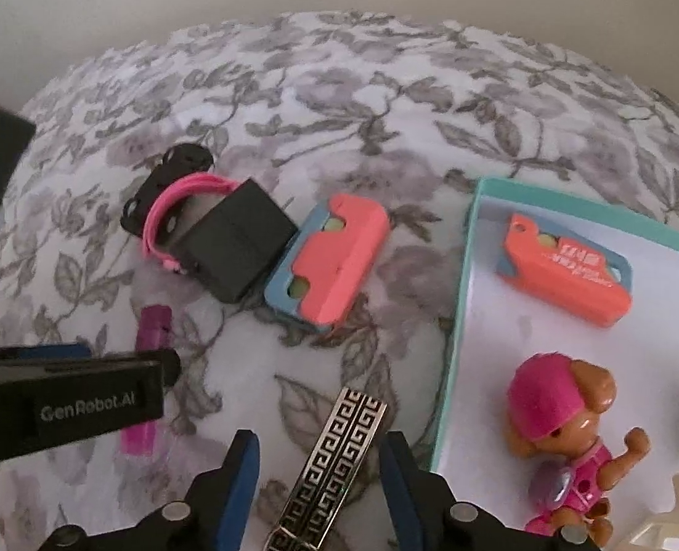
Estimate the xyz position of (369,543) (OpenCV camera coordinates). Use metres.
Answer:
(0.014, 0.108, 0.126)

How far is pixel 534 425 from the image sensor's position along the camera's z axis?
0.113 m

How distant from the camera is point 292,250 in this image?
183 mm

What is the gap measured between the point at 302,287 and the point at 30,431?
0.129 m

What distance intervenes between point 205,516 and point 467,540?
5.8 centimetres

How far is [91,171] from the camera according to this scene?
28.7cm

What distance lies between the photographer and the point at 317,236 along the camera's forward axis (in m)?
0.184

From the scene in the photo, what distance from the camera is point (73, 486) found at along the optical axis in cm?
14.7

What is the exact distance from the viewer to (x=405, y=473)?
0.085m

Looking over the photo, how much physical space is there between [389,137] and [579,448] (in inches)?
8.33

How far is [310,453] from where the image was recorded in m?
0.135

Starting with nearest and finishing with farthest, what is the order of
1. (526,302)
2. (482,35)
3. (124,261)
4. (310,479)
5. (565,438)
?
(565,438)
(310,479)
(526,302)
(124,261)
(482,35)

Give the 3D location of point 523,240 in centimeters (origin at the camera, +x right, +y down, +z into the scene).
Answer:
(8.6, -1.9, 16.3)

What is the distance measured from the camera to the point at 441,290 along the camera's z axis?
182 millimetres

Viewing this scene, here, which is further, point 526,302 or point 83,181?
point 83,181

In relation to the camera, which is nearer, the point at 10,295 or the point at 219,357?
the point at 219,357

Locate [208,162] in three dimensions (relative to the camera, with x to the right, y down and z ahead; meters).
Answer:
(-0.082, -0.075, 0.226)

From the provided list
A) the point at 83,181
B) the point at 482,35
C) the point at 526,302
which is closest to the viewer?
the point at 526,302

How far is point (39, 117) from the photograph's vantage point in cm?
44.9

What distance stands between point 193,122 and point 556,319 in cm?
30.4

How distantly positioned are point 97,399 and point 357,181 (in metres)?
0.184

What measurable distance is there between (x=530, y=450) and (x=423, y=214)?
133 millimetres

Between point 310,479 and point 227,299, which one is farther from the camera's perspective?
point 227,299
